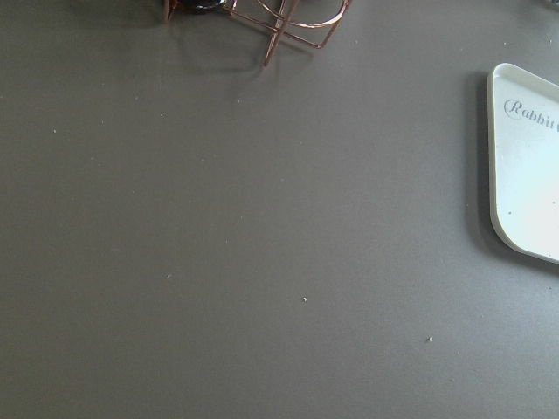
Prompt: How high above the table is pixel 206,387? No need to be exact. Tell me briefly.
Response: It's 0 centimetres up.

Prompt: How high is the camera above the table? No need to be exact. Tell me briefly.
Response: The camera is at 29 centimetres.

